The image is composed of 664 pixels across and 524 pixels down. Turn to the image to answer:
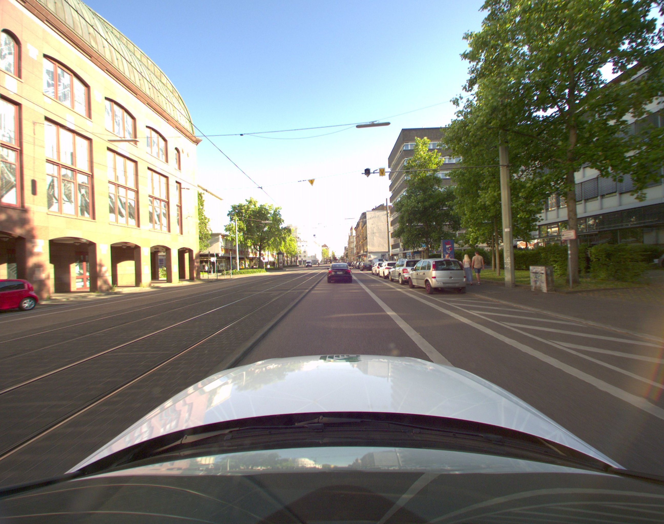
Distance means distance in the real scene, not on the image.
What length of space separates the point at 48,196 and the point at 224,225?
36.5m

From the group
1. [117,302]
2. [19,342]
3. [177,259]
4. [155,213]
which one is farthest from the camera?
[177,259]

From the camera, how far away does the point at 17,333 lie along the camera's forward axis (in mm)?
7246

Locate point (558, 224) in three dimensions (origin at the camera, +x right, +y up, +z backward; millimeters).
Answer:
(23910, 3885, -26805)

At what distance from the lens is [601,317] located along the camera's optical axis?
602 cm

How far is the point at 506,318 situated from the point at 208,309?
918cm

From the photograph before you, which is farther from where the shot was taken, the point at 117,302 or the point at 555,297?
the point at 117,302

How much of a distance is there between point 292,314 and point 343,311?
1.59m

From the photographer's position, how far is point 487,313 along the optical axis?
7100mm

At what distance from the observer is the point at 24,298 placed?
36.1 ft

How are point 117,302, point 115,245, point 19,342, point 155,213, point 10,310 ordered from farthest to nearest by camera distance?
point 155,213, point 115,245, point 117,302, point 10,310, point 19,342

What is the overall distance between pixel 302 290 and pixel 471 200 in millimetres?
11580

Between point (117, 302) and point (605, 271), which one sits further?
point (117, 302)

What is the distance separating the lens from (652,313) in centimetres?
599

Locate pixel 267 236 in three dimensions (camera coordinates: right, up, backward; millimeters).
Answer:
(-16610, 5709, -59328)

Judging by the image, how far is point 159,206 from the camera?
76.8 feet

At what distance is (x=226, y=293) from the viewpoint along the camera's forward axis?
45.0 feet

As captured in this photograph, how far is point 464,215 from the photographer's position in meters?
16.1

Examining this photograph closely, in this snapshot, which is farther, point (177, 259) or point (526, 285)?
point (177, 259)

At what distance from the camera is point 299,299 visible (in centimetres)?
1008

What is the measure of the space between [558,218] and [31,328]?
126 feet

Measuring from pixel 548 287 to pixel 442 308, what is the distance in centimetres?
532

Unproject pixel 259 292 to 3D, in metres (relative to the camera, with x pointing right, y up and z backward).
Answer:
(-4.21, -1.72, -13.55)
